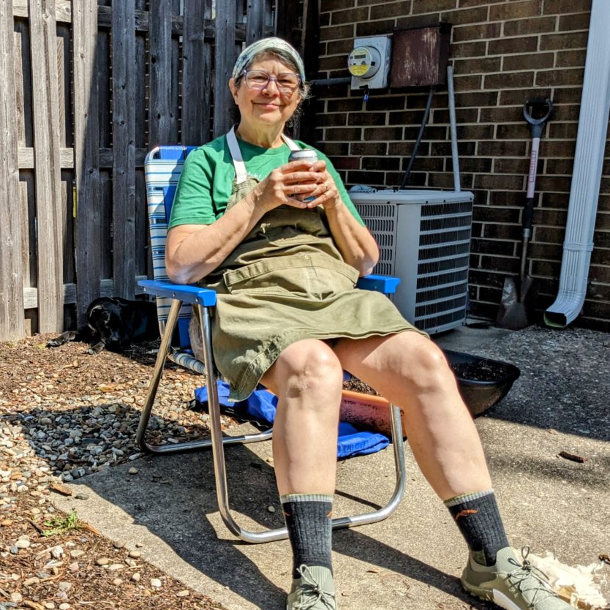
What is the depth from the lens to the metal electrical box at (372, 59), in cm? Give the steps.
Edge pixels: (370, 35), (370, 89)
Actual size across the line of sight ≈ 35.6 cm
Size in the image = 89 - 35 = 54 px
Focal length ≈ 830 px
Distance = focal length * actual size / size in the image = 830 * 35.6 / 54 = 547.2 cm
